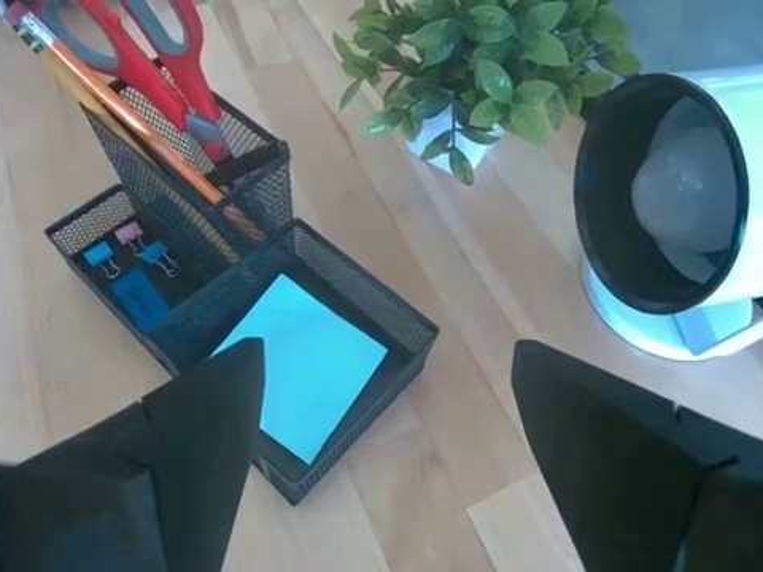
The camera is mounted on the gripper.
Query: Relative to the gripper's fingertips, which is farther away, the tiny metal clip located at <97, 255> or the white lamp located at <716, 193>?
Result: The tiny metal clip
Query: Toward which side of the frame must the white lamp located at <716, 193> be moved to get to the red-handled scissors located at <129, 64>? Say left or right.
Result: Left
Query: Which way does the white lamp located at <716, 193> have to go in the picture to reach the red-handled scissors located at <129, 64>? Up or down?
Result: Up
